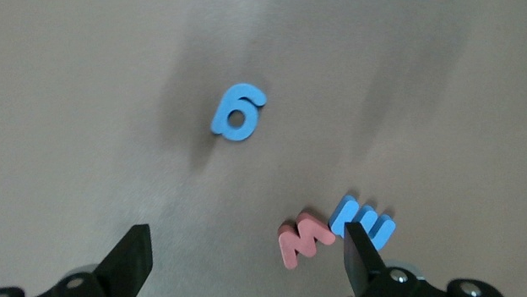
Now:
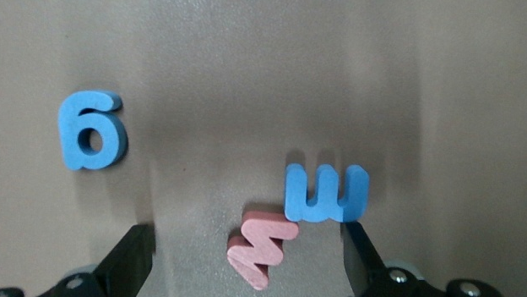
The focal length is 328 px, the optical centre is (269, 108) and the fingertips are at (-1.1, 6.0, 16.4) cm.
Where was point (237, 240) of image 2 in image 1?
[289, 229]
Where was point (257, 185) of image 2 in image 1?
[319, 198]
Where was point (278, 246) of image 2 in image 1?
[315, 245]
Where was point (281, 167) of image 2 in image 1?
[341, 194]
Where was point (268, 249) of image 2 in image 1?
[308, 243]
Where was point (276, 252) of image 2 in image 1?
[312, 248]
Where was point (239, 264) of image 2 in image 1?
[284, 246]
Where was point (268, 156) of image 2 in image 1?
[335, 183]
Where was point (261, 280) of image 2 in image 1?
[292, 263]
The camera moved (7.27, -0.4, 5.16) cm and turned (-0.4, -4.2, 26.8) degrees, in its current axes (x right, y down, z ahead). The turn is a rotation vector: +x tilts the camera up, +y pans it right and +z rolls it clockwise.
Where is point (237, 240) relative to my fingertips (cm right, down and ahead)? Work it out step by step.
Match in image 1: (289, 229)
Lens distortion: small
Corrected for the turn = (289, 229) rotated by (0.4, 4.2, -26.8) degrees = (365, 200)
Shift in x = 365 - 237 = 128 px
Pixels from centre = 365 - 269 = 96 px
Depth = (focal length * move right - pixels from centre * move ahead) / shift = (328 * 7.27 - 96 * 5.16) / 128 = (2384.56 - 495.36) / 128 = 1889.2 / 128 = 14.8 cm
Right of the camera = (x - centre x) * depth / focal length = (237 - 269) * 14.8 / 328 = -1.4 cm
Down from the camera = (y - centre y) * depth / focal length = (240 - 108) * 14.8 / 328 = 6.0 cm
Offset = (right, down, depth) - fingertips = (-1.4, 6.0, 14.8) - (-1.1, 6.0, 16.4) = (-0.3, 0.0, -1.6) cm
Is that point where the fingertips would close? yes
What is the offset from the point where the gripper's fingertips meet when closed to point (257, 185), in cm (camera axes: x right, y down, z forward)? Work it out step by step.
Match in image 1: (319, 198)
Lens distortion: small
Corrected for the turn = (319, 198) rotated by (0.4, 4.2, -26.8) degrees = (378, 159)
Shift in x = 378 - 257 = 121 px
Pixels from centre = 378 - 269 = 109 px
Depth = (focal length * move right - pixels from centre * move ahead) / shift = (328 * 7.27 - 109 * 5.16) / 121 = (2384.56 - 562.44) / 121 = 1822.12 / 121 = 15.1 cm
Right of the camera = (x - centre x) * depth / focal length = (257 - 269) * 15.1 / 328 = -0.6 cm
Down from the camera = (y - centre y) * depth / focal length = (185 - 108) * 15.1 / 328 = 3.5 cm
Offset = (right, down, depth) - fingertips = (-0.6, 3.5, 15.1) - (-1.1, 6.0, 16.4) = (0.5, -2.5, -1.3) cm
Is that point where the fingertips would close? no
